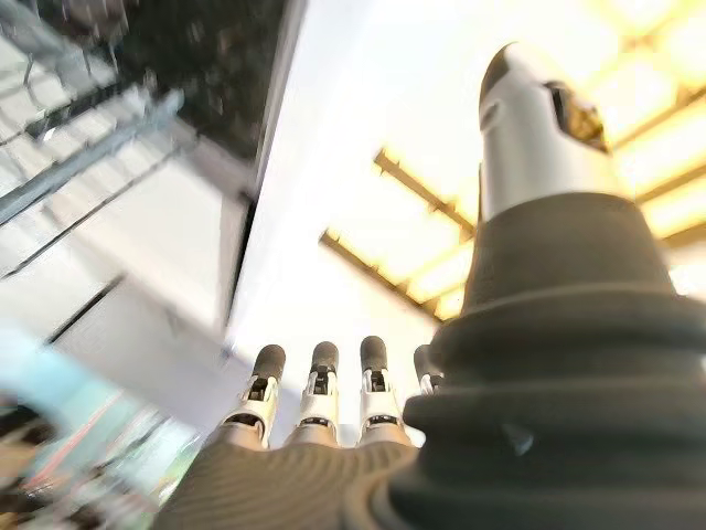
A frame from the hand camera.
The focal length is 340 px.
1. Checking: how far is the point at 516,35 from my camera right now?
25.8 in
